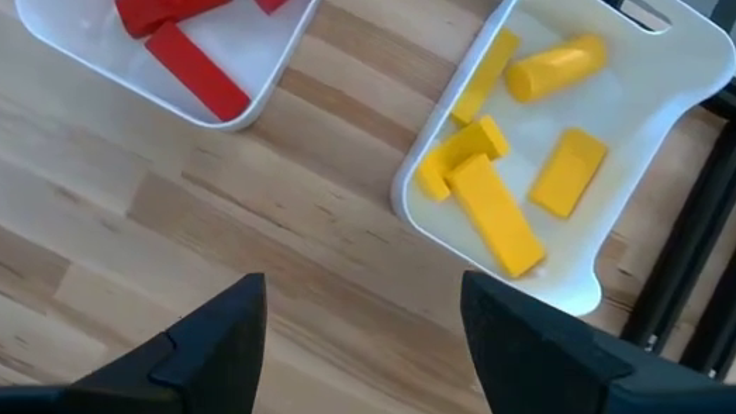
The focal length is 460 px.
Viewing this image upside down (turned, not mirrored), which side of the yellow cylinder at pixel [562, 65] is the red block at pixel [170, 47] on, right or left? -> Right
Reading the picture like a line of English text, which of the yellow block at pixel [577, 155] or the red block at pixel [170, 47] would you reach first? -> The red block
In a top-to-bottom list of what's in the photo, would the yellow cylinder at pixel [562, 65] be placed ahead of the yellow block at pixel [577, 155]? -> Yes
